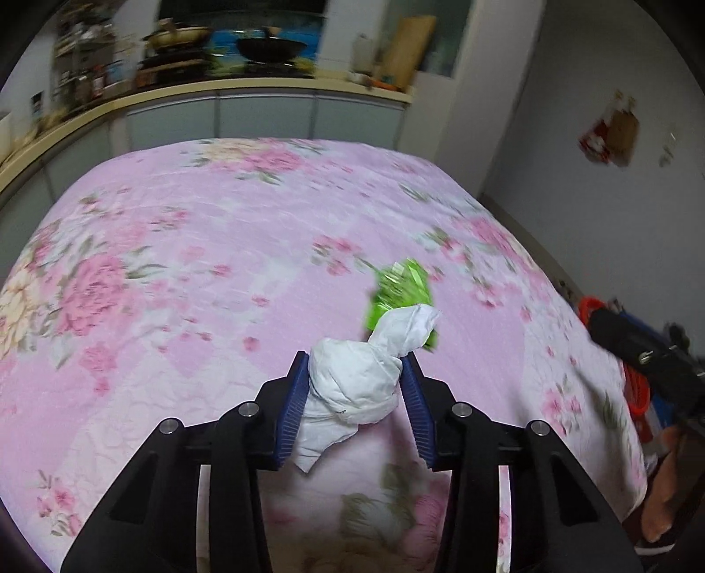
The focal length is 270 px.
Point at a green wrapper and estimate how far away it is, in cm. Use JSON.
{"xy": [402, 283], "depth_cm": 17.2}
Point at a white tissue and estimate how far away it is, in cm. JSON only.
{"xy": [353, 377], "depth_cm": 10.3}
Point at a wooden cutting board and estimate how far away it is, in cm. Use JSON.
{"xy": [392, 64], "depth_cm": 86.2}
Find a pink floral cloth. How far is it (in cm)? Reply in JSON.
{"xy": [175, 281], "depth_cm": 16.4}
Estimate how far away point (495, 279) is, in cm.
23.3
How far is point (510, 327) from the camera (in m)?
0.196
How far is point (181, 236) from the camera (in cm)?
19.5
